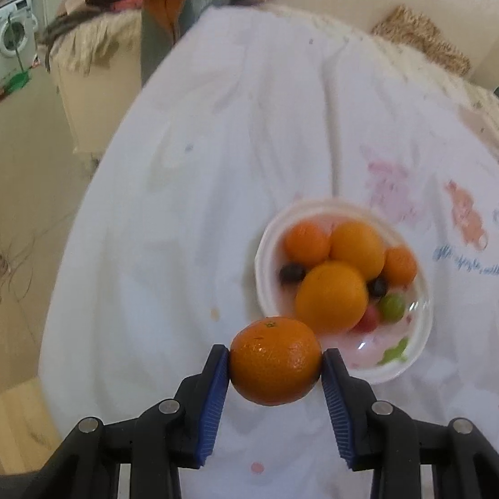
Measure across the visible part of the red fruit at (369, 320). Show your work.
Real size ≈ 2.8 cm
Opposite edges: (361, 332), (378, 308)
Size in pixels = sqrt((378 - 361)^2 + (332 - 308)^2) = 29 px
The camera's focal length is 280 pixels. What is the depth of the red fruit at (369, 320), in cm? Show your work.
Distance = focal length * real size / size in pixels = 280 * 2.8 / 29 = 27.0 cm
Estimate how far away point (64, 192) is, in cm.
75.0
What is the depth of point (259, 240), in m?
0.261
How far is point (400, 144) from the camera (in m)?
0.418
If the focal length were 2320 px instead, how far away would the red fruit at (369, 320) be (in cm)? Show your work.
Distance = focal length * real size / size in pixels = 2320 * 2.8 / 29 = 224.0 cm
